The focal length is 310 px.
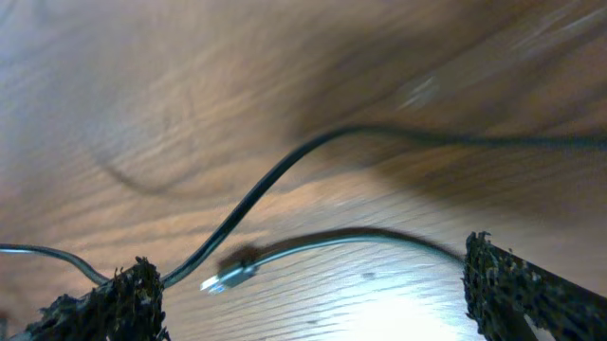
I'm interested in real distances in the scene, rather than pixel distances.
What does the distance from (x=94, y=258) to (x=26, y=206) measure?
3.84 inches

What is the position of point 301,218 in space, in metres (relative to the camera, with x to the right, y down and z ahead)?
(0.000, 0.028, 0.178)

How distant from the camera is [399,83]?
16.1cm

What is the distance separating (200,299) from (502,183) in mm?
188

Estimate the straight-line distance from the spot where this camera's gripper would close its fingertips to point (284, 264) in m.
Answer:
0.09

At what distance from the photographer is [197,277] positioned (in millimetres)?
203

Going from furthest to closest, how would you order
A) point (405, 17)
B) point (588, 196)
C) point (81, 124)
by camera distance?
point (81, 124)
point (405, 17)
point (588, 196)

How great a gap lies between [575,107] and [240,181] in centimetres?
17.3

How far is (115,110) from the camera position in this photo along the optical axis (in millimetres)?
236

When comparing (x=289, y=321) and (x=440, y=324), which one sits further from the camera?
(x=289, y=321)

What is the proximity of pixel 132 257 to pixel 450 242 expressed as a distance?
0.21 meters

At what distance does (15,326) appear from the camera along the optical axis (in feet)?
0.89

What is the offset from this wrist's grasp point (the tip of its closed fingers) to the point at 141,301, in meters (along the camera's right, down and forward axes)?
(-0.046, 0.004, -0.006)

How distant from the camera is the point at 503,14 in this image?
0.14m

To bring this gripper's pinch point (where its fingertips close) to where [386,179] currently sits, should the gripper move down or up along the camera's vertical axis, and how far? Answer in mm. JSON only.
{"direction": "up", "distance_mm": 29}

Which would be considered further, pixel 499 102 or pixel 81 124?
pixel 81 124

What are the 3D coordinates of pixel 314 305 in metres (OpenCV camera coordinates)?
(0.008, 0.077, 0.173)

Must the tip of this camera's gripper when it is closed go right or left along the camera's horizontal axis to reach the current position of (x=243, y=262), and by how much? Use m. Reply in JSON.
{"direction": "left", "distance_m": 0.035}

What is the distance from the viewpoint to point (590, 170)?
0.13 metres

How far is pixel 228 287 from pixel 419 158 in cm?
13.9

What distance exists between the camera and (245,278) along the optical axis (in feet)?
0.62

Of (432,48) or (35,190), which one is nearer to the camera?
(432,48)

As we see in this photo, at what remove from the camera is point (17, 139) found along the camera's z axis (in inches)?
11.02

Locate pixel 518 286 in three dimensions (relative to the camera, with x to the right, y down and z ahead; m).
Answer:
(0.052, 0.028, 0.072)

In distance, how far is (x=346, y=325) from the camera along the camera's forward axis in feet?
0.55

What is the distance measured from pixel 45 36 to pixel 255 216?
0.851 feet

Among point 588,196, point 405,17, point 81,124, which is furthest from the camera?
point 81,124
